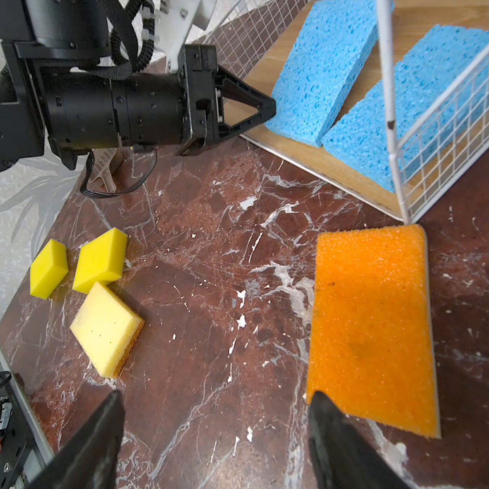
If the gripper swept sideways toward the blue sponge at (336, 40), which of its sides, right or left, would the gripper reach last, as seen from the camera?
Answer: Right.
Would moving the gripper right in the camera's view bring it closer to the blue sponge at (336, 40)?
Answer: Yes.
